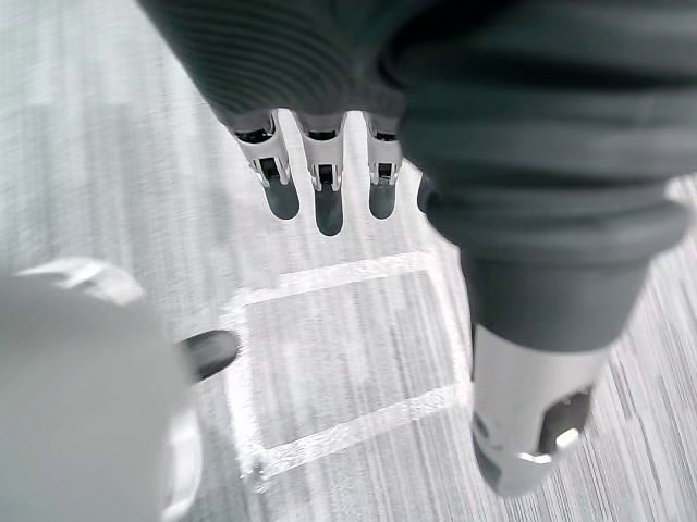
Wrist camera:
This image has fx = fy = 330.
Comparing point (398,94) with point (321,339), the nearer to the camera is point (398,94).
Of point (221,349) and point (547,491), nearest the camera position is point (221,349).
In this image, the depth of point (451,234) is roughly 60 millimeters.
